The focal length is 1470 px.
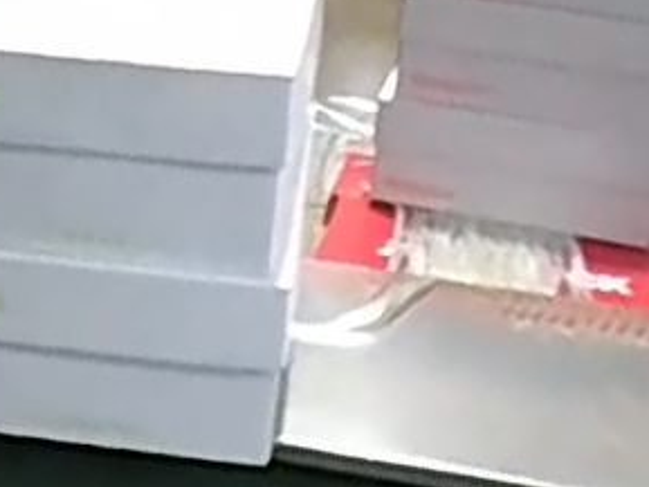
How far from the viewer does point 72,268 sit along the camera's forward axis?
0.784 metres

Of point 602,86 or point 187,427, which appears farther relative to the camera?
point 602,86

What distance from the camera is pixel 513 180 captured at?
156.4cm

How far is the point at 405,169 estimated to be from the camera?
1.571 metres

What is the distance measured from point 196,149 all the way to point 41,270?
4.40 inches

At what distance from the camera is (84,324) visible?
0.802 m

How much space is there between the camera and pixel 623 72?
4.978 feet

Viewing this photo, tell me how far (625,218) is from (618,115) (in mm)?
109

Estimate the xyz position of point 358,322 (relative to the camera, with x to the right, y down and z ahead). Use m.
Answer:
(0.022, 0.053, 0.998)

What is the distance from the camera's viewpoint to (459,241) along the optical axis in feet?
4.974

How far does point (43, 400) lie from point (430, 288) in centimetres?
33.3

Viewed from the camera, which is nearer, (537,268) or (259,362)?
(259,362)

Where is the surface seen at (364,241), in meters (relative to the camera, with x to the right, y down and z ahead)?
(0.041, -0.002, 1.555)

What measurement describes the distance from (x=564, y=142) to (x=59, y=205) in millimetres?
871

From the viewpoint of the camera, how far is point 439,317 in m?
1.021

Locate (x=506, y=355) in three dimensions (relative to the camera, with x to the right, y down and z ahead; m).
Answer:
(0.122, 0.076, 1.019)

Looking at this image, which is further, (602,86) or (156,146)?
(602,86)

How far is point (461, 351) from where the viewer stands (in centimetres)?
100.8

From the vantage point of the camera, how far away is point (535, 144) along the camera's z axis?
1.552 meters

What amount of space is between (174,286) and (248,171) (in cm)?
8.0

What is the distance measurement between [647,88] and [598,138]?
0.068 metres
